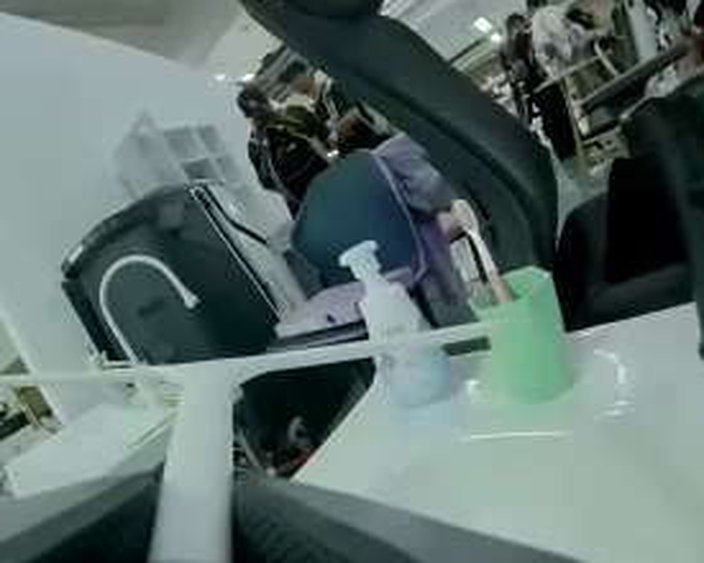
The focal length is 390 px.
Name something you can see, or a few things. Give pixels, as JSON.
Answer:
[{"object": "blade", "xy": [229, 369]}]

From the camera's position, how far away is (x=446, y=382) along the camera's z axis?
37.6 cm

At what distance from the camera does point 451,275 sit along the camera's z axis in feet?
4.369

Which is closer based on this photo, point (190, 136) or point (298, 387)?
point (298, 387)

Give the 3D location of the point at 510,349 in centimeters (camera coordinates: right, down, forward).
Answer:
(12.5, 5.1, 31.3)

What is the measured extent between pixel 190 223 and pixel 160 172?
4.462ft

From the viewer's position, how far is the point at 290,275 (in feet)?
5.021

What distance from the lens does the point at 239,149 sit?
10.710 ft

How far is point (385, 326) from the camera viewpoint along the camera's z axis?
0.367 m

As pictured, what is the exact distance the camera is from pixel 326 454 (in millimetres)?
378

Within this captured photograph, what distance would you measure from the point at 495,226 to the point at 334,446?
0.301 meters

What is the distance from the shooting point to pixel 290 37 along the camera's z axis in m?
0.415

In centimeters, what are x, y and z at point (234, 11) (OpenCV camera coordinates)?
(-153.5, -430.6, 526.1)

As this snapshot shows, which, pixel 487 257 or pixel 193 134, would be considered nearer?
pixel 487 257

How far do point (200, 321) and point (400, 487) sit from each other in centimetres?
92.8

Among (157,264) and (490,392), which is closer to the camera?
(490,392)

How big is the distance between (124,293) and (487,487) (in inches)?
45.99

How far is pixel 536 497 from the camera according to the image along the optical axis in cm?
23.6
